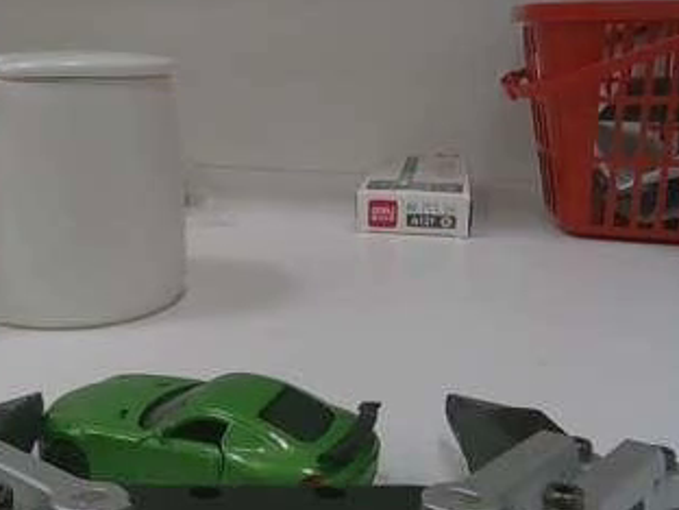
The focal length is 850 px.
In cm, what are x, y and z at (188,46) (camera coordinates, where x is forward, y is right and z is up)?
(63.5, -11.5, 15.9)

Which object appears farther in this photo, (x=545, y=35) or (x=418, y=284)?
(x=545, y=35)

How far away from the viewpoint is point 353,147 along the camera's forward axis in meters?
0.631

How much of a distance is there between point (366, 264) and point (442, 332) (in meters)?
0.092

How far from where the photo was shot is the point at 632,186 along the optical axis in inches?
17.19

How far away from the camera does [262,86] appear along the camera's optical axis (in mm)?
632

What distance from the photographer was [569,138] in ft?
1.432

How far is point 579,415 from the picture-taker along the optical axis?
252 mm

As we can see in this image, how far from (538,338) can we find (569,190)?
6.25 inches

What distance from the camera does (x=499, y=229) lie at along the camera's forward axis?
46.9 centimetres

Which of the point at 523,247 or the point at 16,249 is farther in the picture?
the point at 523,247

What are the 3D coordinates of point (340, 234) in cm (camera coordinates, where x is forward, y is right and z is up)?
(45.5, 0.0, 1.1)

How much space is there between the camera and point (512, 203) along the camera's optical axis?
1.781 ft

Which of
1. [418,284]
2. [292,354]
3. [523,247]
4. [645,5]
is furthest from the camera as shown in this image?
[523,247]

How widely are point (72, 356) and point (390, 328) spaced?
11.4cm

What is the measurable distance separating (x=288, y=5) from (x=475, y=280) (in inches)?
12.48

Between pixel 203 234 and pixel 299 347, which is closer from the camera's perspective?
pixel 299 347

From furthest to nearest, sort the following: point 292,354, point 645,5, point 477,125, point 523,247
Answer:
point 477,125, point 523,247, point 645,5, point 292,354

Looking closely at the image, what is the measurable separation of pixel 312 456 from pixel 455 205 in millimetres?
282

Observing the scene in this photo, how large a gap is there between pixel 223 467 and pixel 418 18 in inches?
18.76

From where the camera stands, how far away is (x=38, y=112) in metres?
0.279

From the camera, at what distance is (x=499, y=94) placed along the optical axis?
603 millimetres

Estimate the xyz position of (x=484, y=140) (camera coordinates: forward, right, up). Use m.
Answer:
(0.612, 0.099, 0.080)
